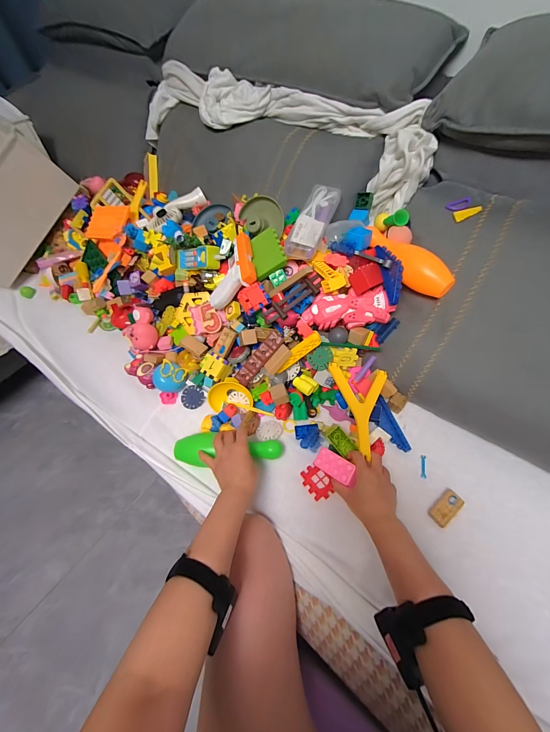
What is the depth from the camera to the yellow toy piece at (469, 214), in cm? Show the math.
Edge pixels: (453, 218), (482, 210)
Real size parallel to the image plane ≈ 5.8 cm
Size in the image = sqrt((482 - 453)^2 + (218 - 210)^2) = 30 px
Focal length ≈ 290 px
Distance = focal length * real size / size in the image = 290 * 5.8 / 30 = 56.1 cm
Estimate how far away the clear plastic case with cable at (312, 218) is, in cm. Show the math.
Edge pixels: (329, 187), (294, 259)
Real size parallel to the image plane ≈ 16.5 cm
Size in the image = sqrt((329 - 294)^2 + (259 - 187)^2) = 80 px
Distance = focal length * real size / size in the image = 290 * 16.5 / 80 = 59.8 cm
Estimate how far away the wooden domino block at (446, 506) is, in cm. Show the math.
Edge pixels: (458, 495), (434, 522)
Real size parallel to the image plane ≈ 6.1 cm
Size in the image = sqrt((458 - 434)^2 + (522 - 495)^2) = 36 px
Distance = focal length * real size / size in the image = 290 * 6.1 / 36 = 49.1 cm
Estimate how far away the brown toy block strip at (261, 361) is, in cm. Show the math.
Edge pixels: (278, 334), (239, 383)
Real size parallel to the image plane ≈ 12.5 cm
Size in the image = sqrt((278 - 239)^2 + (383 - 334)^2) = 63 px
Distance = focal length * real size / size in the image = 290 * 12.5 / 63 = 57.5 cm
